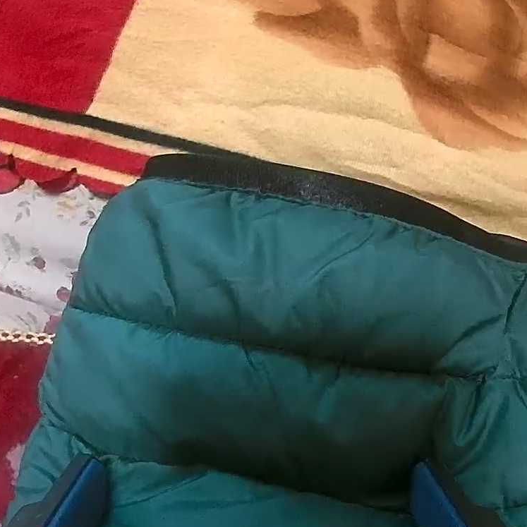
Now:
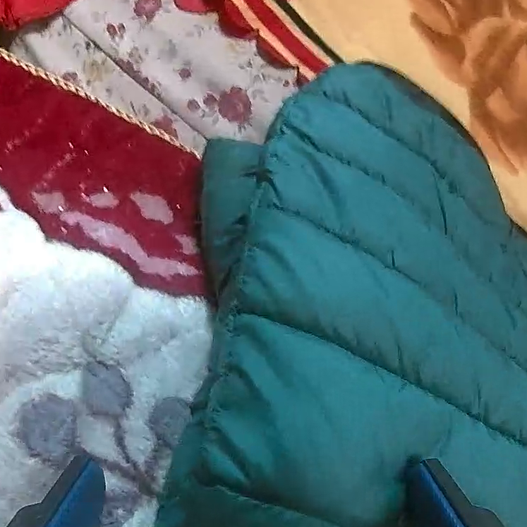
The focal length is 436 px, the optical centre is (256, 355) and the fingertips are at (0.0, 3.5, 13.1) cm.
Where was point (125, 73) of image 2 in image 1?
out of view
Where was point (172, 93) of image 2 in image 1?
[38, 291]
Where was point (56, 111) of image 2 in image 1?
out of view
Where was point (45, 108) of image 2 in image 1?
out of view
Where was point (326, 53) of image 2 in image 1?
[161, 143]
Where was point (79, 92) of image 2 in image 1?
out of view
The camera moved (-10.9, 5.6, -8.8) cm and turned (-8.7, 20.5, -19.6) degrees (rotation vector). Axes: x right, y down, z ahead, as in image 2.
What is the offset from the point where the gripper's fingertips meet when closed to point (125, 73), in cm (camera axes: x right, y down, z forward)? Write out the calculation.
Match in image 1: out of view, so can't triangulate
Depth by eye ≈ 23.4 cm
Right of the camera ≈ -8.6 cm
Down from the camera ≈ -18.6 cm
From the fingertips = (right, down, depth) − fingertips = (-8.6, -18.6, 23.4) − (0.0, 3.5, 13.1) = (-8.6, -22.1, 10.3) cm
Would closing now pinch that exact spot? no
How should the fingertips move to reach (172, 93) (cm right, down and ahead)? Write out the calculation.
Match in image 1: (38, 291)
Lens distortion: significant, but it mostly cancels in the depth
Without the rotation = (38, 291) rotated by (8.7, -20.5, 19.6) degrees = (-165, 61)
Parallax in x = -165 − 172 = -337 px
Pixels from centre = -165 − 256 = -421 px
Depth = (focal length × move right − pixels from centre × move ahead) ÷ parallax = (436 × (-10.9) − (-421) × (-8.8)) ÷ (-337) = (-4752.4 − 3704.8) ÷ (-337) = -8457.2 ÷ (-337) = 25.1 cm
Right of the camera ≈ -5.6 cm
Down from the camera ≈ -17.6 cm
From the fingertips = (right, down, depth) − fingertips = (-5.6, -17.6, 25.1) − (0.0, 3.5, 13.1) = (-5.6, -21.1, 12.0) cm
Would closing now pinch that exact spot? no
